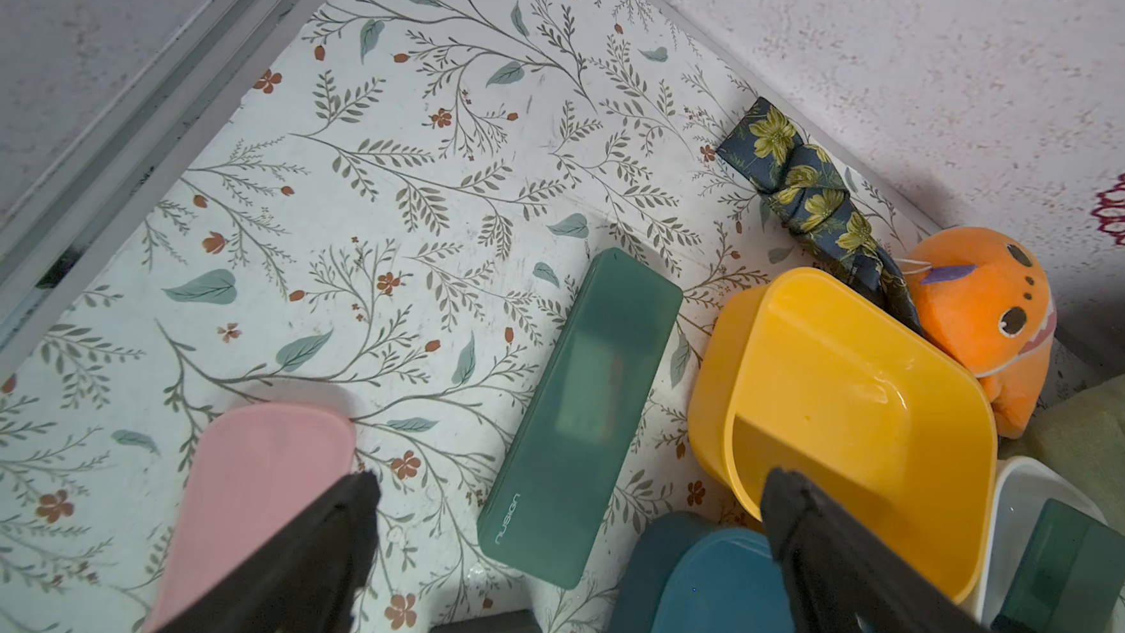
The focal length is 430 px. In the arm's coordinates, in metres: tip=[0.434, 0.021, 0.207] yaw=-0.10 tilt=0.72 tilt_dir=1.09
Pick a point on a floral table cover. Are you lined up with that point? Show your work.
Floral table cover: pixel (487, 120)
Spot straight below the gripper: (489, 392)
Gap right in the image ~ -0.009 m
Gap up in the image ~ 0.179 m
Image right, in the arm's axes = (cos(yaw), sin(yaw)) = (cos(-0.10), sin(-0.10)) = (0.995, -0.100)
Image up, in the arm's axes = (-sin(yaw), cos(yaw)) = (0.100, 0.995)
Move = gap right * image right + gap up * image up = -0.009 * (0.995, -0.100) + 0.179 * (0.100, 0.995) = (0.009, 0.179) m
New position = tip + move = (0.434, 0.021) + (0.009, 0.179) = (0.443, 0.200) m
Distance to move = sqrt(0.009**2 + 0.179**2) = 0.179 m
Lined up (within 0.02 m)? 0.179 >= 0.02, so no
